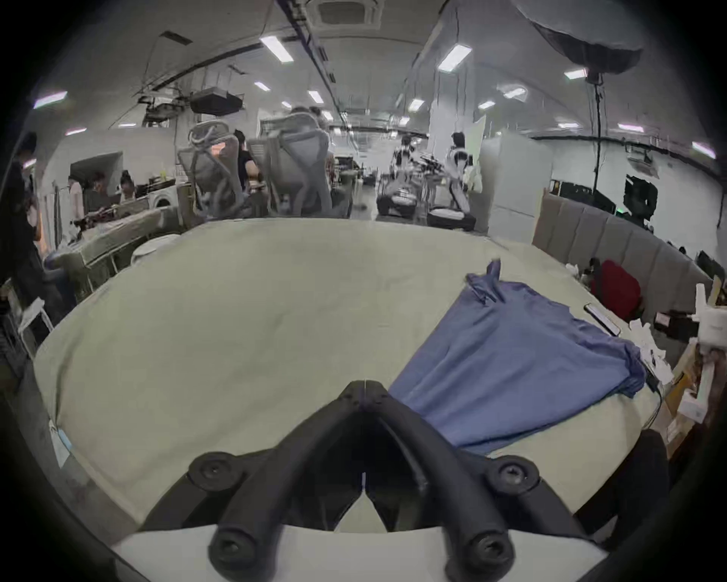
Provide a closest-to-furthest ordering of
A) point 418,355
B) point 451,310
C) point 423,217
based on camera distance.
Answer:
point 418,355 → point 451,310 → point 423,217

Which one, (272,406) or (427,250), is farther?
(427,250)

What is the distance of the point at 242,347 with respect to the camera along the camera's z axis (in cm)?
27.4

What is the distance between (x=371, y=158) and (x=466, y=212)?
4.817 meters

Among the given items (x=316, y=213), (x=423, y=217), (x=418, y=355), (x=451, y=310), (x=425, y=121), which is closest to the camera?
(x=418, y=355)

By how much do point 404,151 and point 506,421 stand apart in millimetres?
3897

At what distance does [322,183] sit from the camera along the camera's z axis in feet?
3.707

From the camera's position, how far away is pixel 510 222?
2734 millimetres

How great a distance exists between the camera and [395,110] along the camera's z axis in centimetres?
537.6

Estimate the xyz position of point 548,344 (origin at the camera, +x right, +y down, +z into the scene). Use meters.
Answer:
(0.355, 0.102, 0.308)

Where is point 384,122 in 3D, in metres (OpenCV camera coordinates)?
(0.679, -5.571, 5.695)

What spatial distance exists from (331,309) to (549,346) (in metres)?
0.423

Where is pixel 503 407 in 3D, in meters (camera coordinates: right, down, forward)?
(0.172, 0.143, 0.207)

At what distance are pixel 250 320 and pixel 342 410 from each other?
0.997 ft

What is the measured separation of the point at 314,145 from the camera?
0.919m

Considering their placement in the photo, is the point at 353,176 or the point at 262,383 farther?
the point at 353,176

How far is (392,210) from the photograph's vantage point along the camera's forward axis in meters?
3.581

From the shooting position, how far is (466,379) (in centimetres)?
24.7

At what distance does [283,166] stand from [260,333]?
3.501 feet

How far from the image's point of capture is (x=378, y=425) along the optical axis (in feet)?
0.269

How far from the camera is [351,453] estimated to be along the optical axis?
0.077m

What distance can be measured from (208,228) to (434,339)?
1.098 meters

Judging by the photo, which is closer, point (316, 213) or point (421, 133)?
point (316, 213)
